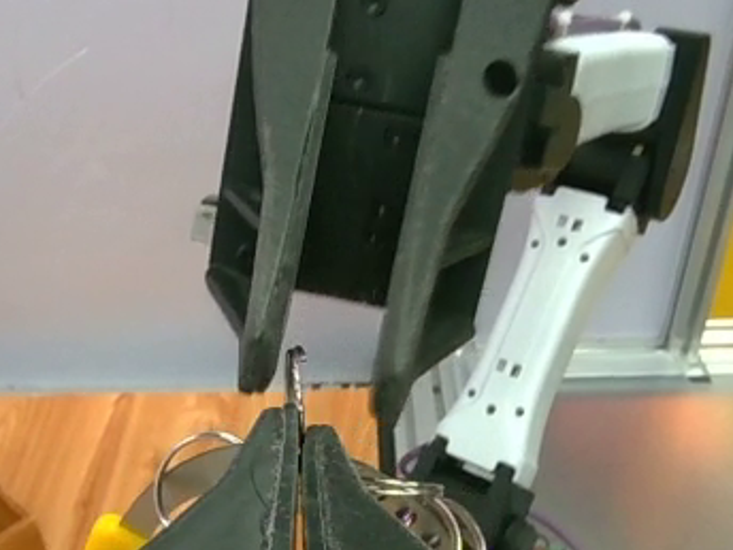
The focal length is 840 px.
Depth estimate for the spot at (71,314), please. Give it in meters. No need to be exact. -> Estimated at 0.85 meters.
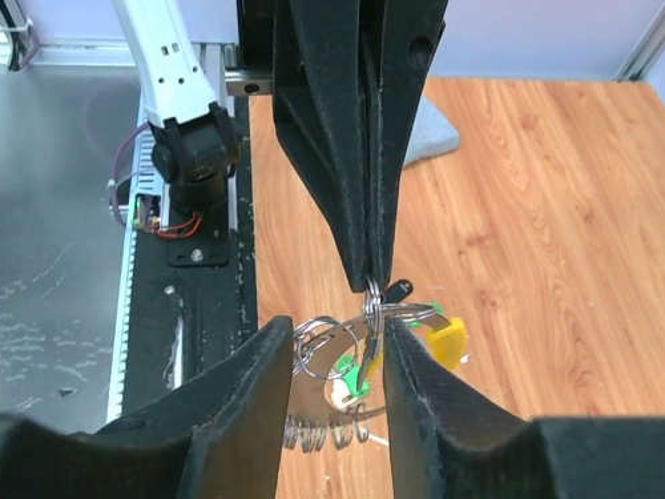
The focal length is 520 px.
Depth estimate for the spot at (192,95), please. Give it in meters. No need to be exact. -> Estimated at 0.51 meters.
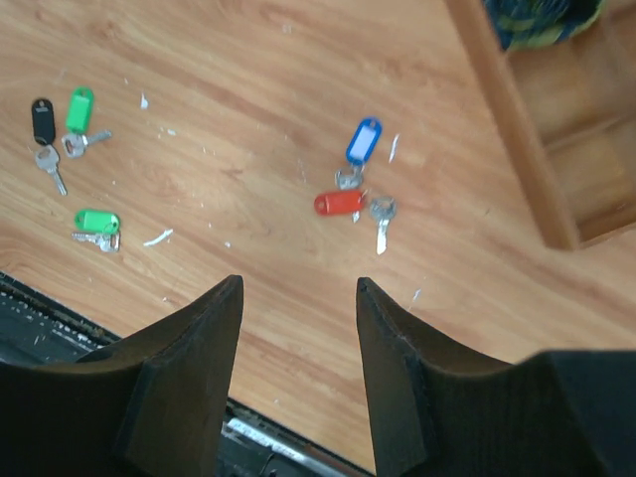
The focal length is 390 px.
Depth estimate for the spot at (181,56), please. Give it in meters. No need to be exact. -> Estimated at 0.38 meters.
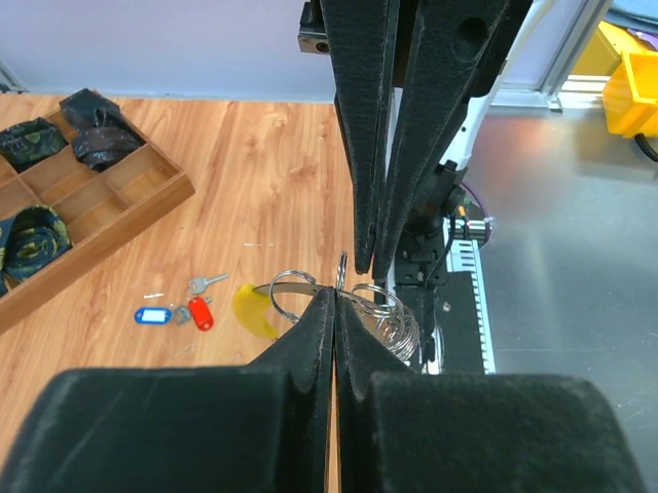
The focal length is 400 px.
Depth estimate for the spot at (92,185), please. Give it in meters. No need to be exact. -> Estimated at 0.57 meters.
